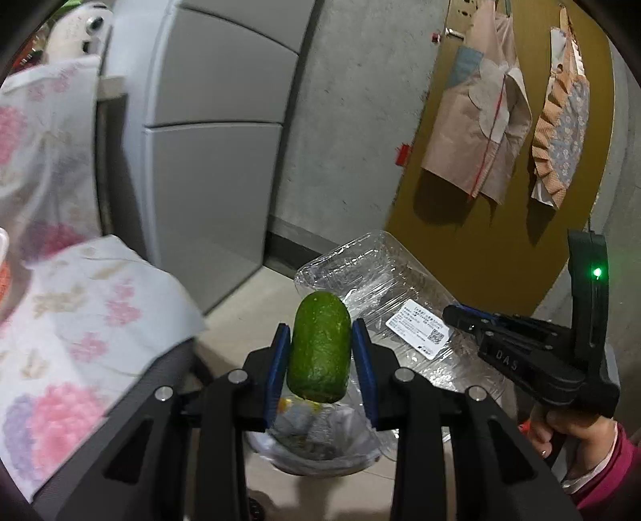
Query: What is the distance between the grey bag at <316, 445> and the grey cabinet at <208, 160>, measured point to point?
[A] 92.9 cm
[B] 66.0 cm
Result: [B]
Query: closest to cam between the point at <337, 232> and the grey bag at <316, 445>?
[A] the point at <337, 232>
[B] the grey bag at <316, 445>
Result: [B]
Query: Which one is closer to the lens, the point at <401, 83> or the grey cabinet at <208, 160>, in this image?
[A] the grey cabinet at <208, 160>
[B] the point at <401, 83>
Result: [A]
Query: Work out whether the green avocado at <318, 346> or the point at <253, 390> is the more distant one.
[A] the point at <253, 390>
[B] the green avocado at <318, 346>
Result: [B]
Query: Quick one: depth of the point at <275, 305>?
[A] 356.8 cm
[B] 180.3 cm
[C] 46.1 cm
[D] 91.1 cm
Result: [D]
